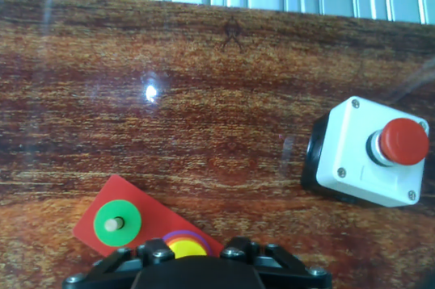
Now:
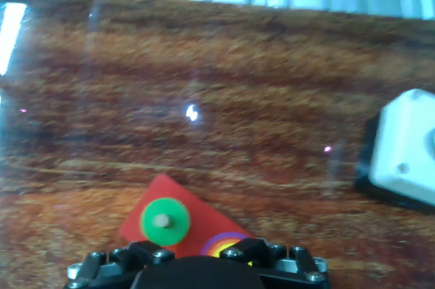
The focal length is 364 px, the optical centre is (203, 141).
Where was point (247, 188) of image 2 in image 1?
[203, 191]
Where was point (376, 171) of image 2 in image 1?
[318, 174]
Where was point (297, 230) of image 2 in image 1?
[248, 228]
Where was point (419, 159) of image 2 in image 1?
[356, 166]
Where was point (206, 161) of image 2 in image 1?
[163, 166]
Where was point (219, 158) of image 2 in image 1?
[176, 163]
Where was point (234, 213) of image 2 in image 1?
[191, 215]
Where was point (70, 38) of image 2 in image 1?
[22, 42]
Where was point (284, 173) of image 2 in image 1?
[238, 174]
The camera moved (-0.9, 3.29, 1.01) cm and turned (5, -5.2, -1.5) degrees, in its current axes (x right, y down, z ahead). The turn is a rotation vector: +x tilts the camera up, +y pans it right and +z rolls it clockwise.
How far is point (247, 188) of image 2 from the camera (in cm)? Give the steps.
In image 1: (203, 191)
Lens distortion: small
Corrected for the turn = (203, 191) rotated by (-5, 5.2, 1.5) degrees = (235, 225)
Parallax in y = 225 - 188 = 37 px
Pixels from centre = 225 - 141 = 84 px
Depth = (focal length * move down - pixels from centre * move ahead) / parallax = (364 * 3.29 - 84 * 1.01) / 37 = (1197.56 - 84.84) / 37 = 1112.72 / 37 = 30.1 cm
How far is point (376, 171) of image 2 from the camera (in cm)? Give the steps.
In image 1: (318, 174)
Lens distortion: small
Corrected for the turn = (318, 174) rotated by (-5, 5.2, 1.5) degrees = (356, 212)
Parallax in y = 212 - 171 = 41 px
Pixels from centre = 212 - 141 = 71 px
Depth = (focal length * move down - pixels from centre * move ahead) / parallax = (364 * 3.29 - 71 * 1.01) / 41 = (1197.56 - 71.71) / 41 = 1125.85 / 41 = 27.5 cm
